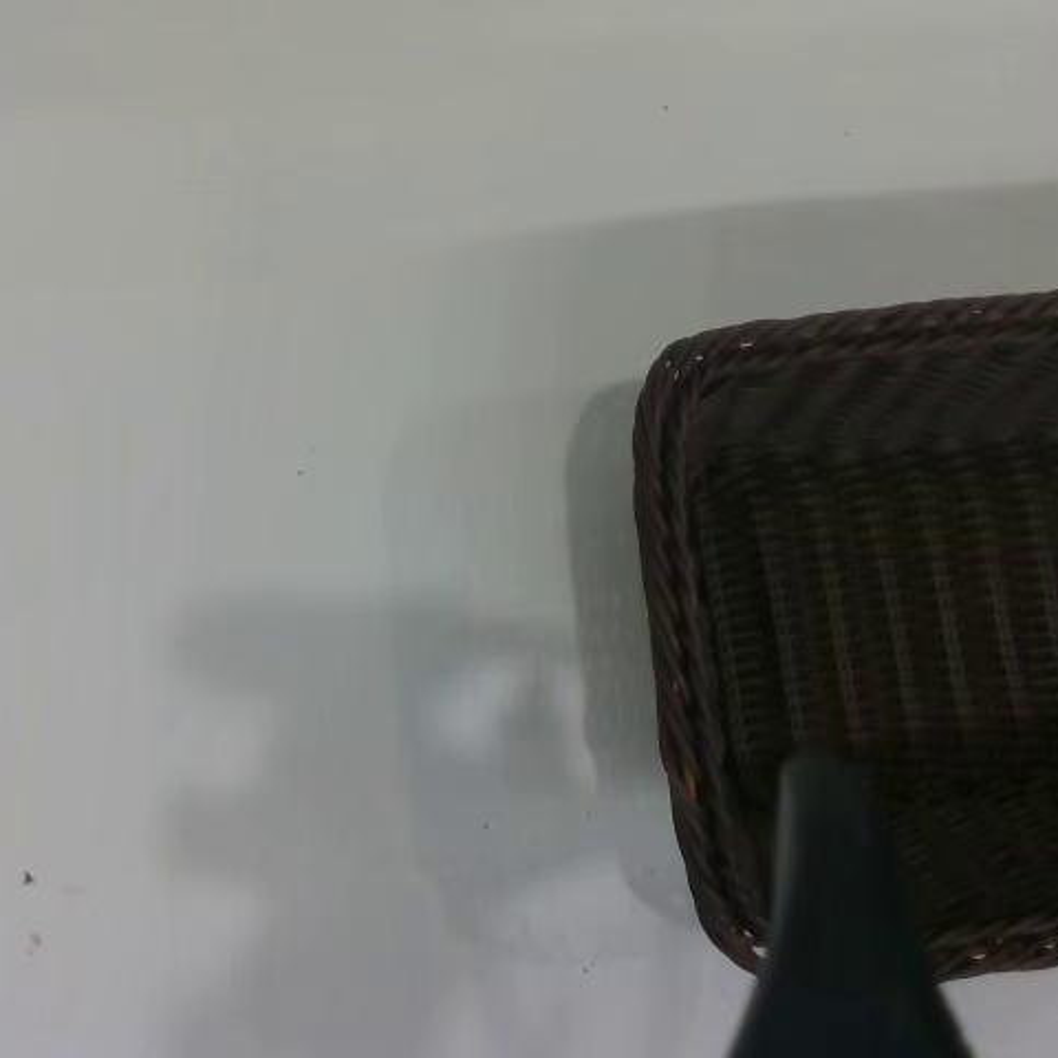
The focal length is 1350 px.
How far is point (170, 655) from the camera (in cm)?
48.1
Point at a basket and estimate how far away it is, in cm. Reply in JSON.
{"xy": [964, 541], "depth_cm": 51.4}
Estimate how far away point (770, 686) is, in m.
0.497
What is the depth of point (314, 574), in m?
0.492
